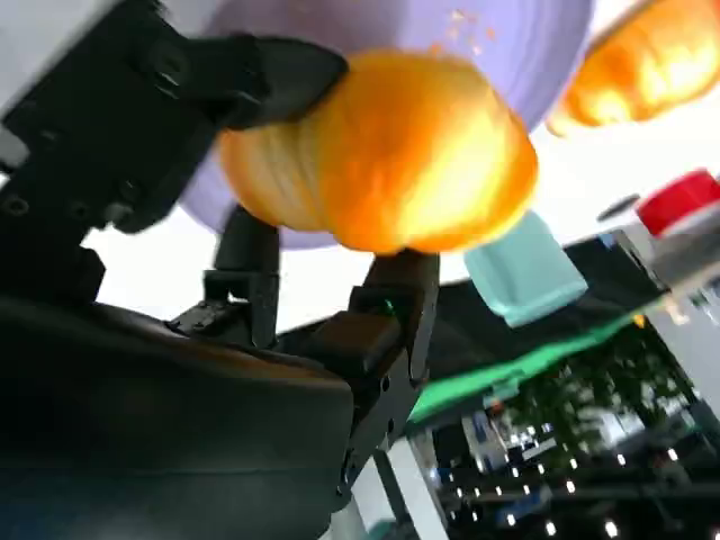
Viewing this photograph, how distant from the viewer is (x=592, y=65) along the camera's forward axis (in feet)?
0.801

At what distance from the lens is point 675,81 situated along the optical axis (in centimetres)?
23.7

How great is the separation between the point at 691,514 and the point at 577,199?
14.211 feet

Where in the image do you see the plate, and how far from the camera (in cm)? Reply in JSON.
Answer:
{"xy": [540, 46], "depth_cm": 21.1}

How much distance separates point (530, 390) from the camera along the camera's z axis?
3.753 m

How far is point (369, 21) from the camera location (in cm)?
17.5

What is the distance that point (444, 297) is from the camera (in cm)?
80.9

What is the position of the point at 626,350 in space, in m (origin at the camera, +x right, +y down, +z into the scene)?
(1.998, 0.576, 3.291)

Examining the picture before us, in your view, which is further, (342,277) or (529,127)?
(342,277)

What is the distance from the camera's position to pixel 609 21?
0.767 ft

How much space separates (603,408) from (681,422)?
2.672 ft

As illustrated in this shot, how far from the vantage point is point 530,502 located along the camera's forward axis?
399.2 cm

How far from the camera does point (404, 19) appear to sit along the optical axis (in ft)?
0.593

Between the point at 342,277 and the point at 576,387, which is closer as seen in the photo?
the point at 342,277

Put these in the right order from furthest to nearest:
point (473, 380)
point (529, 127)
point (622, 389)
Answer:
point (622, 389)
point (473, 380)
point (529, 127)

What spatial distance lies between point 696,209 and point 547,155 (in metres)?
0.321

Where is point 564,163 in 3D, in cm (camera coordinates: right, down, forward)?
(17.2, -9.4, 37.1)

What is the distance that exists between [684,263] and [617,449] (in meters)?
2.903
